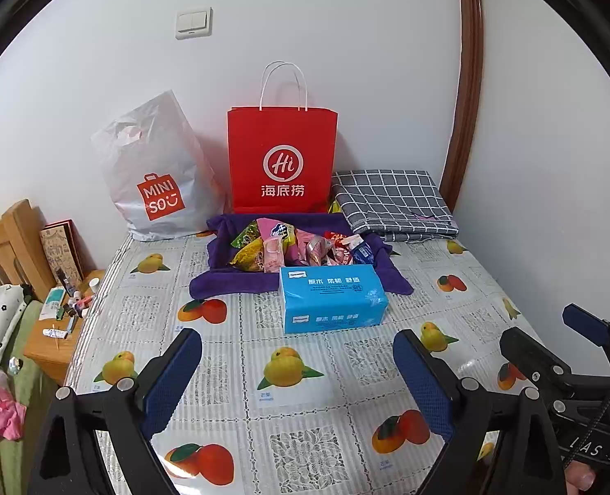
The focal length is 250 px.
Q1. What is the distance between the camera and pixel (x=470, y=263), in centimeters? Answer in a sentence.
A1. In camera coordinates, pixel (x=470, y=263) has a depth of 54.2 centimeters.

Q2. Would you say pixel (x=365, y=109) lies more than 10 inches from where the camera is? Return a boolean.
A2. true

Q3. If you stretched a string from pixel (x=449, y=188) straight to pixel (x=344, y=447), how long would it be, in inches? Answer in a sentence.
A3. The distance of pixel (x=449, y=188) from pixel (x=344, y=447) is about 32.6 inches.

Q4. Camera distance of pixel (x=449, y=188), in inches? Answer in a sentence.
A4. The range from the camera to pixel (x=449, y=188) is 29.8 inches.

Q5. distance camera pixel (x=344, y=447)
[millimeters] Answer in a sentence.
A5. In this image, the depth of pixel (x=344, y=447) is roughly 220 millimeters.

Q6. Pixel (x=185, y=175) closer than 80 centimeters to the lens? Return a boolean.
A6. true

